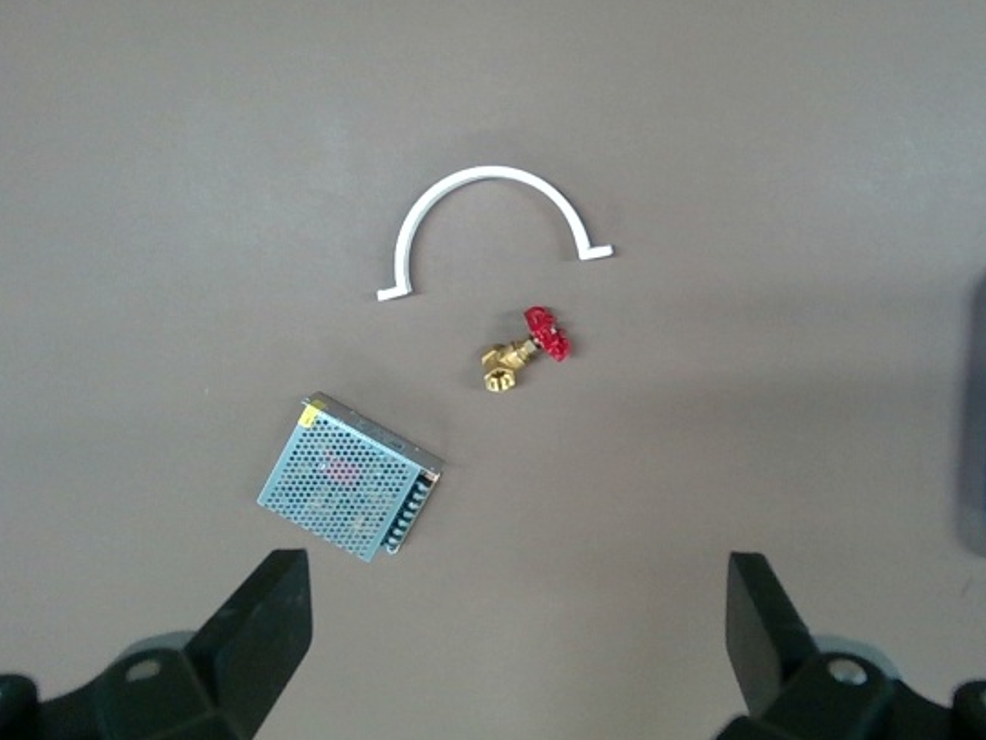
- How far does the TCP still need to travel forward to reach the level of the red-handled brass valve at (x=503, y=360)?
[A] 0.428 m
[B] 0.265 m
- [A]
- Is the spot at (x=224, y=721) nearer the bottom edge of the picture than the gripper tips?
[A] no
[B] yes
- [B]
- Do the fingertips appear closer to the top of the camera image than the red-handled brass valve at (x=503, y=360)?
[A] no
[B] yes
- [A]
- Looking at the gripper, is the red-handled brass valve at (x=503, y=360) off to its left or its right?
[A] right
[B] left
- [B]
